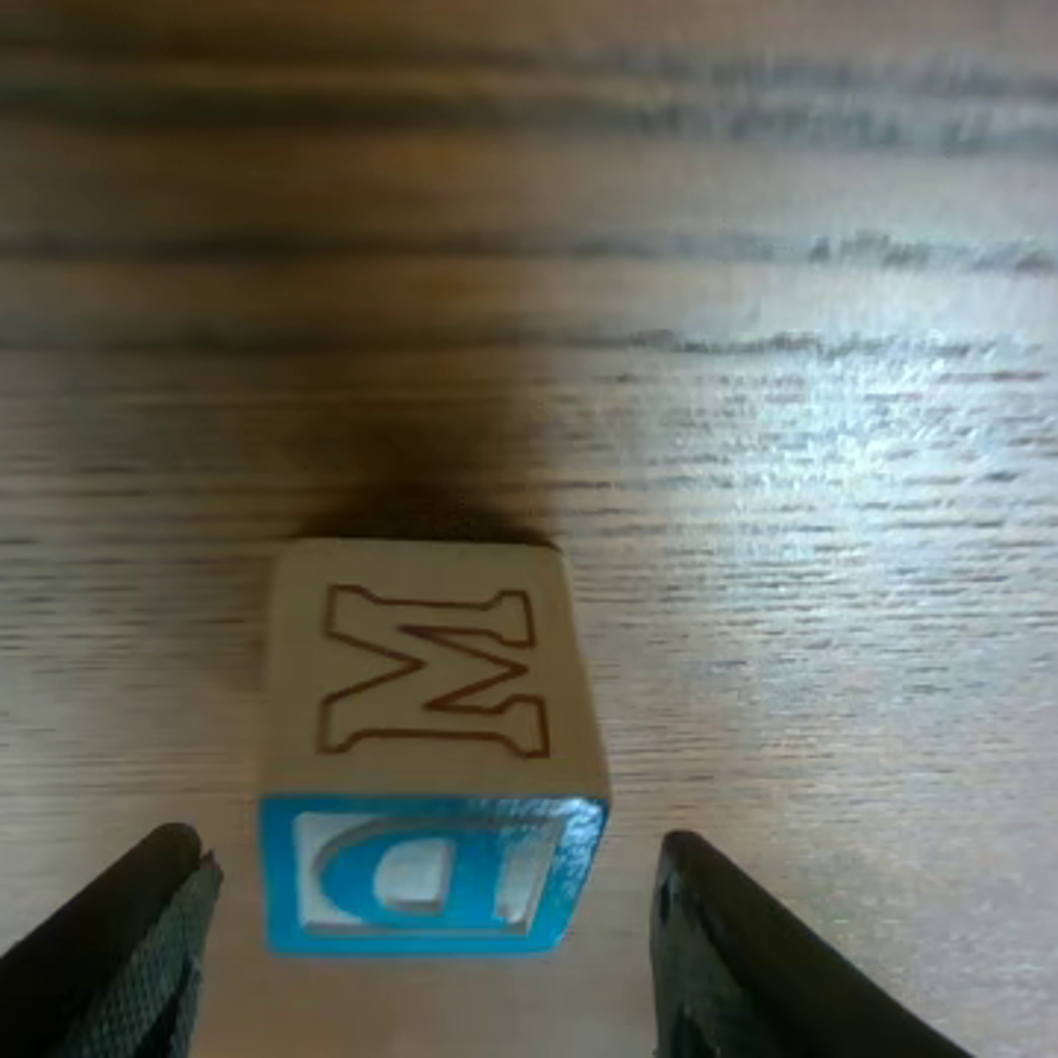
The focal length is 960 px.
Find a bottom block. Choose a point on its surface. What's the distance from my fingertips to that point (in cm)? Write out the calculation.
Where the fingertips would meet: at (421, 876), depth: about 9.5 cm
Bottom block: at (409, 877), depth: about 8.6 cm
Ahead = object depth - fingertip depth = 8.6 - 9.5 = -0.9 cm
Right of the fingertips: about -0.1 cm
Down from the fingertips: about -0.3 cm
Distance = sqrt(ahead^2 + right^2 + down^2) = sqrt((-0.9)^2 + (-0.1)^2 + (-0.3)^2) = 1.0 cm
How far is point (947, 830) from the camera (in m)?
0.145
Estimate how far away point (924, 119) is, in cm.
7.3
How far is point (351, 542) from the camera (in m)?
0.099
